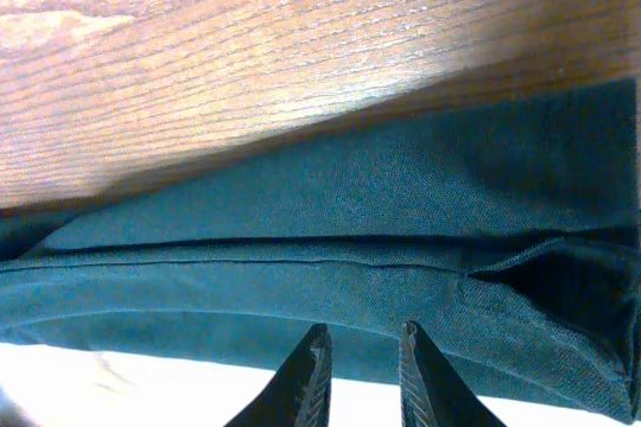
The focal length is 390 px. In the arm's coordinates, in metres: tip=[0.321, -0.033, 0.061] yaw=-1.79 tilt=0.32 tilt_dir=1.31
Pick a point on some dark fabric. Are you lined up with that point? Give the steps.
Dark fabric: pixel (448, 220)
Spot straight below the gripper: (419, 234)
Offset right in the picture ~ 0.010 m
Offset up in the picture ~ 0.007 m
Picture right, in the arm's axes = (cos(yaw), sin(yaw)) = (cos(-1.79), sin(-1.79)) = (-0.217, -0.976)
Picture up, in the arm's axes = (-sin(yaw), cos(yaw)) = (0.976, -0.217)
Move = offset right * picture right + offset up * picture up = 0.010 * (-0.217, -0.976) + 0.007 * (0.976, -0.217) = (0.005, -0.011) m
Target = tip + move = (0.321, -0.033) + (0.005, -0.011) = (0.326, -0.044) m
Length of the move = sqrt(0.005**2 + (-0.011)**2) = 0.012 m
Lined up (within 0.02 m)? 0.012 < 0.02, so yes
